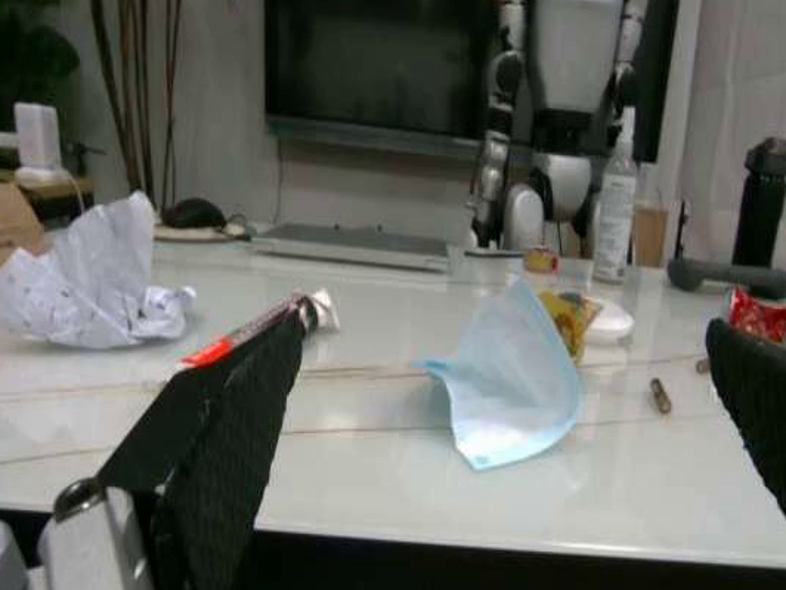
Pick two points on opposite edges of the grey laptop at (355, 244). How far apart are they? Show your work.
Physical span: about 29.7 cm
Edges: (264, 234), (446, 254)
Span in the image = sqrt((446 - 264)^2 + (254 - 234)^2) = 183 px
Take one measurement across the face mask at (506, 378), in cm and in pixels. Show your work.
Physical span: about 8.4 cm
Edges: (451, 406), (565, 349)
Span in the image = sqrt((565 - 451)^2 + (406 - 349)^2) = 127 px
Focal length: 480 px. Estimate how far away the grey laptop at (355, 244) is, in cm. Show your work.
Distance = focal length * physical span / span in the image = 480 * 29.7 / 183 = 77.9 cm
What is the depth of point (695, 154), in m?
2.229
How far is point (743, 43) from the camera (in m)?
1.941
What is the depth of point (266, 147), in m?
2.504
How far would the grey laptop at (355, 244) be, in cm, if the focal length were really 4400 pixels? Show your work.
Distance = focal length * physical span / span in the image = 4400 * 29.7 / 183 = 714.1 cm
